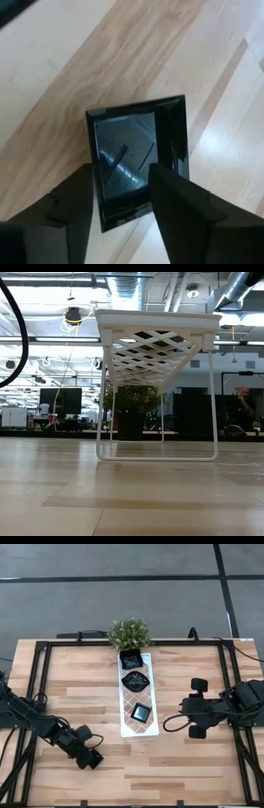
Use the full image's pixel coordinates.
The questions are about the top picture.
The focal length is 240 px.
sideways alignment to the small square black plate located at (138, 157): right 1.0 centimetres
distance camera to the small square black plate located at (138, 157): 13.1 centimetres
